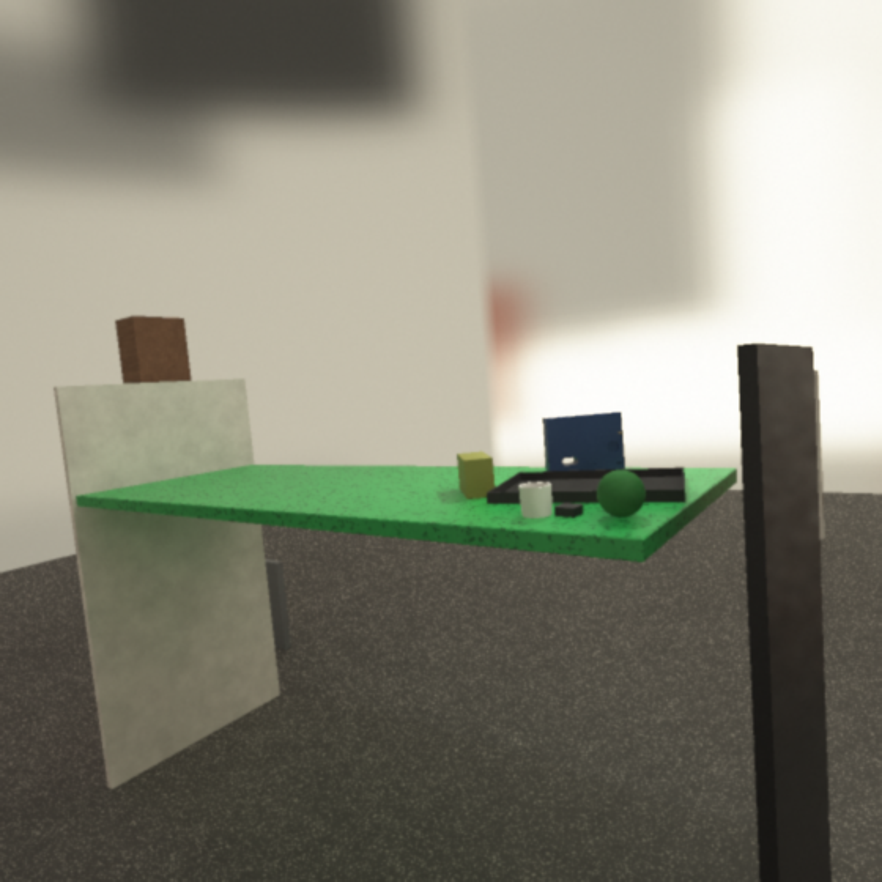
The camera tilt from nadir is 85 deg.
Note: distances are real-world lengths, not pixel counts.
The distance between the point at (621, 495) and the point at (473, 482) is 33.0 cm.
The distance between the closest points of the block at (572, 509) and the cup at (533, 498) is 0.8 cm.
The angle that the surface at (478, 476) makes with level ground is 90 deg.
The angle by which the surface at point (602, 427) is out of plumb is 0 deg.
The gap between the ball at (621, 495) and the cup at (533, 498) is 7.0 cm.
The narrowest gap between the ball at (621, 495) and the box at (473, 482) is 25.6 cm.
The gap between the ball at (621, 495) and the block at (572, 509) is 3.0 cm.
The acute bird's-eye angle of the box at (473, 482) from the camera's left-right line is 85 deg.
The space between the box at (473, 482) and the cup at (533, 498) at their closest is 16.3 cm.
